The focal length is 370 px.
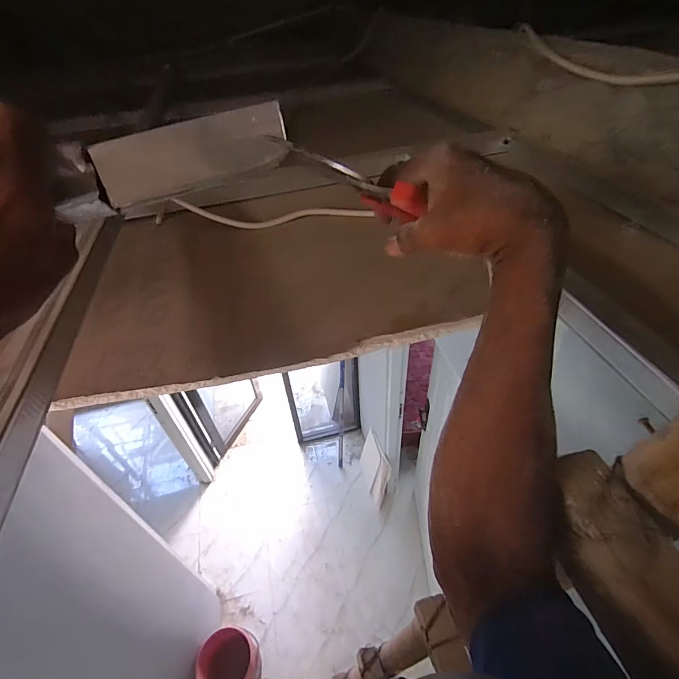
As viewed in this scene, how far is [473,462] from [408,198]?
17.2 centimetres

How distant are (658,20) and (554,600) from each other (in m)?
1.46

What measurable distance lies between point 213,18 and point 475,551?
2924mm

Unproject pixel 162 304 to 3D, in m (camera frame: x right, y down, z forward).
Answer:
(-0.219, -0.044, 0.463)

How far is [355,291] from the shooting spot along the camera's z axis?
48.2 cm

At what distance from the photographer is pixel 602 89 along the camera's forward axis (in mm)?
525

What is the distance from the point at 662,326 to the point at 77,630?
7.599ft

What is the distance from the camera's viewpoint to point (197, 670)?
83.24 inches

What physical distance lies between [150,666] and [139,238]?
2.33 meters

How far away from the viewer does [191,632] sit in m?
2.08

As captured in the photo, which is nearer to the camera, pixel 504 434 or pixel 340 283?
pixel 504 434

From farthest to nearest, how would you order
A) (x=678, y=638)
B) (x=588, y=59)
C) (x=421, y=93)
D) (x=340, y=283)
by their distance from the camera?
(x=421, y=93)
(x=588, y=59)
(x=340, y=283)
(x=678, y=638)

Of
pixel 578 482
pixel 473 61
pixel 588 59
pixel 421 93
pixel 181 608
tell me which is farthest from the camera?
pixel 181 608

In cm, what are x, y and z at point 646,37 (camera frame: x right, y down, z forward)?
(84.7, -83.3, 102.8)

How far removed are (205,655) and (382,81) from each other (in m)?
2.90

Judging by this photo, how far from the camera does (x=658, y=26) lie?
998 mm

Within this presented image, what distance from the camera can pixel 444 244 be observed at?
0.23 metres

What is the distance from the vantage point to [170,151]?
0.662ft

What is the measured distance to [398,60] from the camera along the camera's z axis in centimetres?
100.4

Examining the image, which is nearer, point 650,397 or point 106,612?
point 650,397

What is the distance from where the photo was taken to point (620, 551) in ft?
0.71

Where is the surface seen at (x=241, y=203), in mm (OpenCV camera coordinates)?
(-158, -221, 605)

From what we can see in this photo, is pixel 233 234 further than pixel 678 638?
Yes
